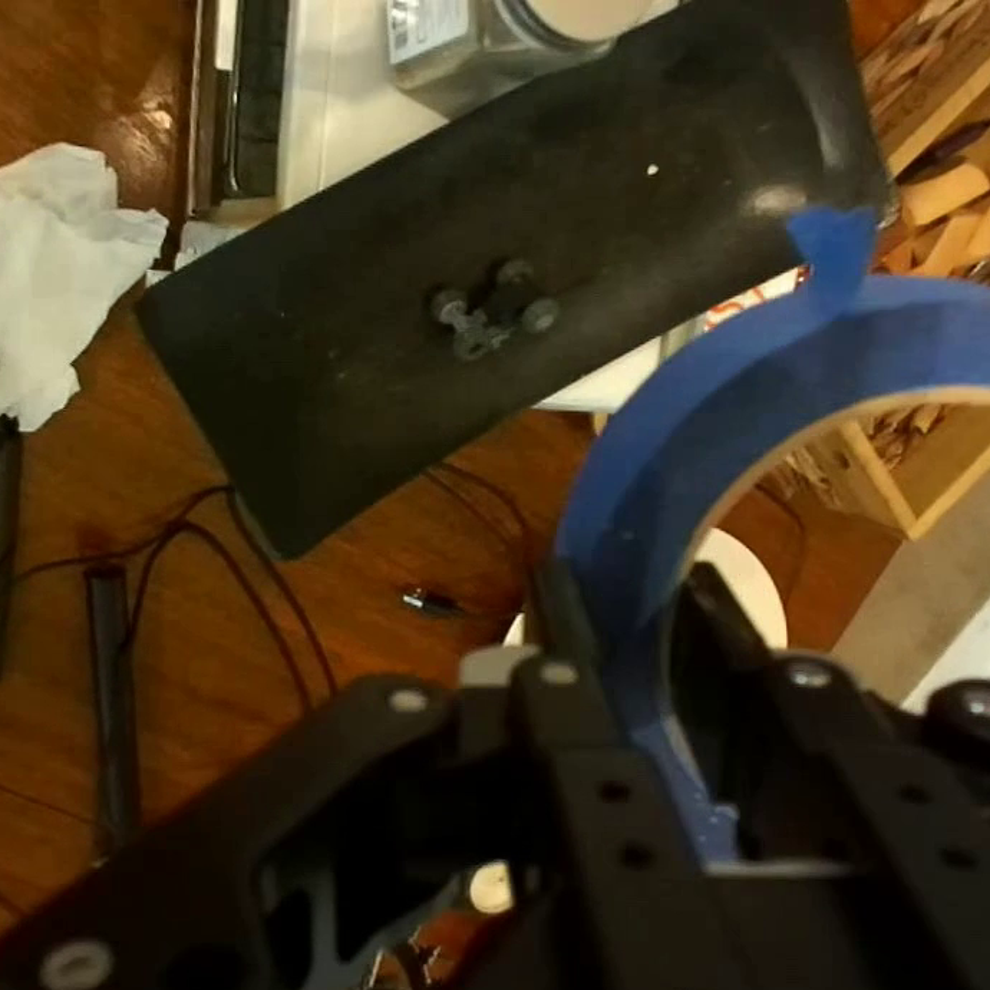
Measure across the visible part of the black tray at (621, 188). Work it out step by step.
Actual size ≈ 25.4 cm
Edge pixels: (202, 435), (853, 56)
Size in the image = sqrt((853 - 202)^2 + (435 - 56)^2) = 753 px
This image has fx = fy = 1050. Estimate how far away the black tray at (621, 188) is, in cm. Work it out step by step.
Distance from the camera = focal length * actual size / size in the image = 1050 * 25.4 / 753 = 35.4 cm
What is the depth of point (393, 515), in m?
0.616
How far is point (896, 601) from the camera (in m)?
1.881
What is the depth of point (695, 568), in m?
0.163
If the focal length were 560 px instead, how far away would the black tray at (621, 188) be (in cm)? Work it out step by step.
Distance from the camera = focal length * actual size / size in the image = 560 * 25.4 / 753 = 18.9 cm
